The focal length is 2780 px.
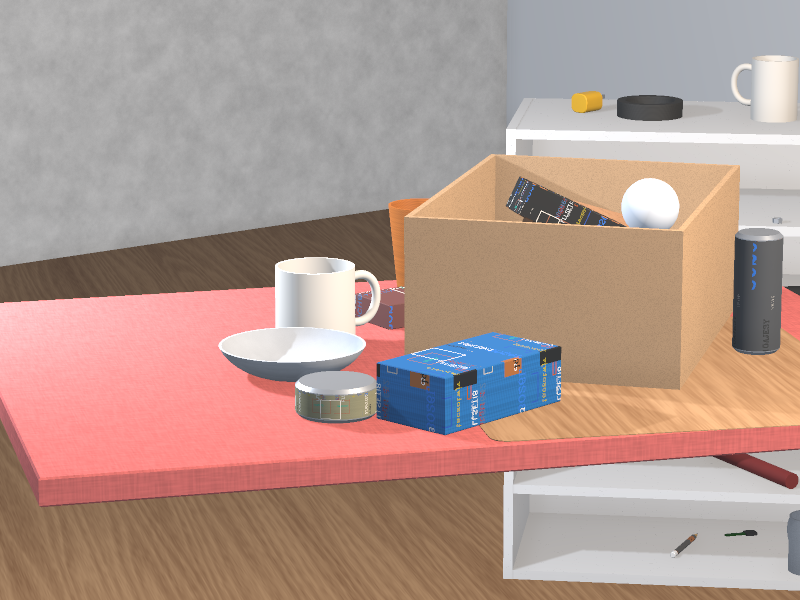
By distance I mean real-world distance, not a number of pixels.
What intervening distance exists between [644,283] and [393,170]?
13.885 feet

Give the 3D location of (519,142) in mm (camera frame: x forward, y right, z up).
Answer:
(4161, 179, 236)

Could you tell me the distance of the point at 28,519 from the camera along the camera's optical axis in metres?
4.552

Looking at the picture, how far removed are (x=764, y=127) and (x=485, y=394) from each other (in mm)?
1445

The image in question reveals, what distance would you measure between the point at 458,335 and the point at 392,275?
3.387 m

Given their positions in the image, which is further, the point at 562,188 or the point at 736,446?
the point at 562,188

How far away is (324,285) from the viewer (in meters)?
3.052

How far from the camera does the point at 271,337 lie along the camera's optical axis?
3.050 meters

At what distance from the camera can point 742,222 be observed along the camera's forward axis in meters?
4.106

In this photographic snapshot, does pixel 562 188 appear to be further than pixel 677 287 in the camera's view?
Yes

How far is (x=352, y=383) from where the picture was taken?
2.811 metres

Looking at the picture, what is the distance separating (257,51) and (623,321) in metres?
3.967

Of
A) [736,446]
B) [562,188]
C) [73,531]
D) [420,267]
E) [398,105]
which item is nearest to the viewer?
[736,446]

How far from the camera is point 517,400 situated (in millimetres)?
2821

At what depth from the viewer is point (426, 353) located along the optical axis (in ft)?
9.289

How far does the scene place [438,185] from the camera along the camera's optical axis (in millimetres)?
7214

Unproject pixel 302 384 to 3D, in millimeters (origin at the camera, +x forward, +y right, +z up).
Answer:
(2808, -99, -85)

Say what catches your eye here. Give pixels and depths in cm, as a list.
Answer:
- box (468,383): 276.0 cm
- can (757,291): 304.3 cm
